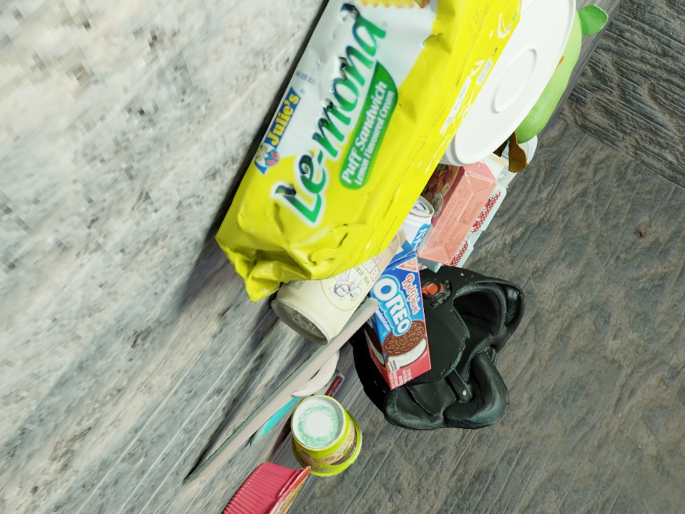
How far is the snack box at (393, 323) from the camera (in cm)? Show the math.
Edges: (402, 244), (418, 376)
Physical size ≈ 13.8 cm
Size in pixels = √((418 - 402)² + (376 - 244)²) = 133 px
Focal length ≈ 660 px
Depth = focal length × physical size / size in pixels = 660 × 13.8 / 133 = 68.5 cm
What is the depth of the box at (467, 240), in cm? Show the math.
Edges: (426, 267), (506, 190)
Physical size ≈ 17.2 cm
Size in pixels = √((506 - 426)² + (267 - 190)²) = 111 px
Depth = focal length × physical size / size in pixels = 660 × 17.2 / 111 = 102.3 cm
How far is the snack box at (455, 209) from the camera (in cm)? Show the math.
Edges: (484, 162), (421, 263)
Physical size ≈ 15.6 cm
Size in pixels = √((484 - 421)² + (263 - 162)²) = 119 px
Depth = focal length × physical size / size in pixels = 660 × 15.6 / 119 = 86.5 cm
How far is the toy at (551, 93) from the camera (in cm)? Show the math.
Edges: (600, 7), (508, 163)
Physical size ≈ 24.8 cm
Size in pixels = √((600 - 508)² + (163 - 7)²) = 181 px
Depth = focal length × physical size / size in pixels = 660 × 24.8 / 181 = 90.4 cm
